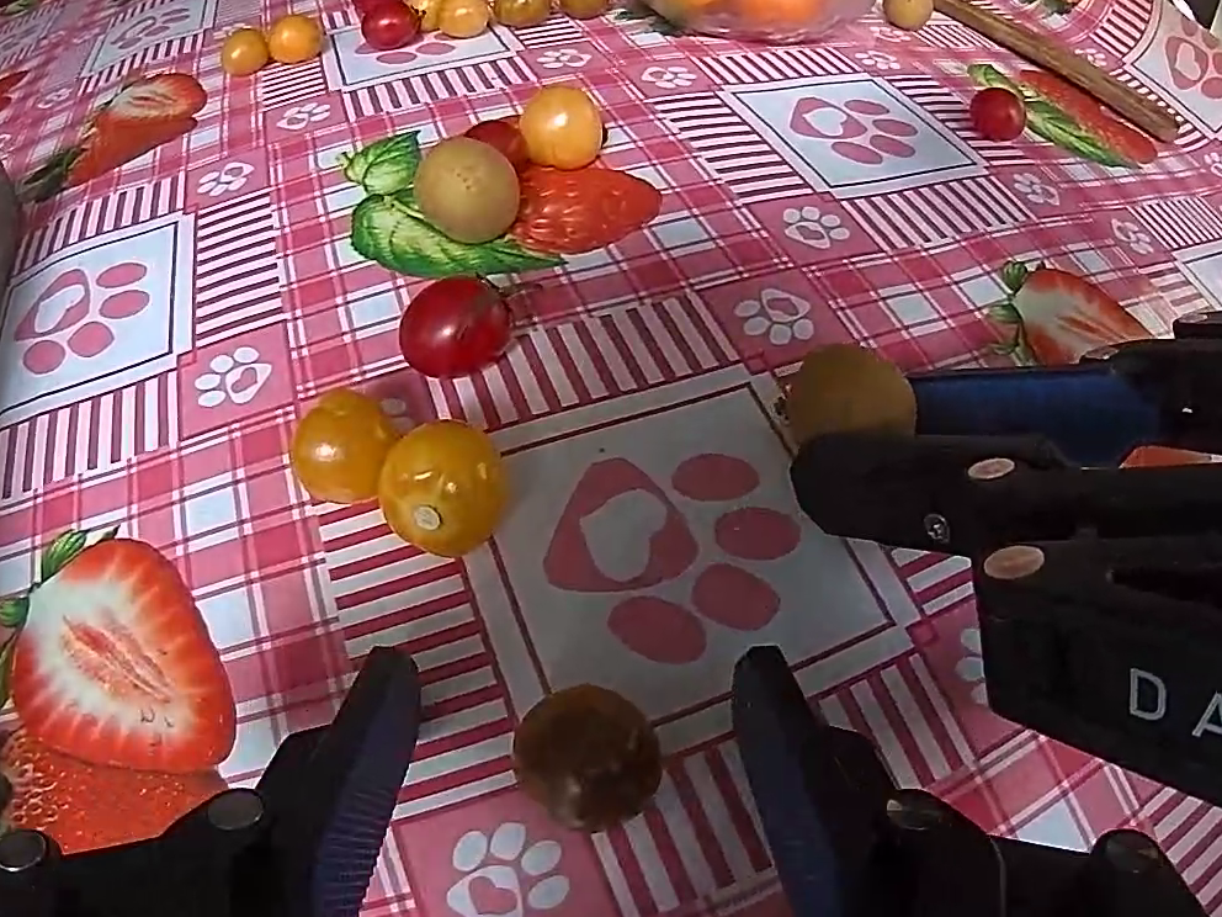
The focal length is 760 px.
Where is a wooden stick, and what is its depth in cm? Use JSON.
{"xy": [1048, 58], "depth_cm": 26.9}
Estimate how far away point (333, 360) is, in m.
0.168
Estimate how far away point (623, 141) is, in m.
0.218
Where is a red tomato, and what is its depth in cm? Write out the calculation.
Position in the image: (453, 326)
Edges: (406, 359), (504, 295)
Apparent span = √((504 − 406)² + (359 − 295)²) = 117 px
Physical span ≈ 2.4 cm
Distance from the camera = focal length × physical span / apparent span = 760 × 2.4 / 117 = 15.6 cm
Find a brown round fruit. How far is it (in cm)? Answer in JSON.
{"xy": [586, 757], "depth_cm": 10.2}
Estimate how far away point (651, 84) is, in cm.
24.0
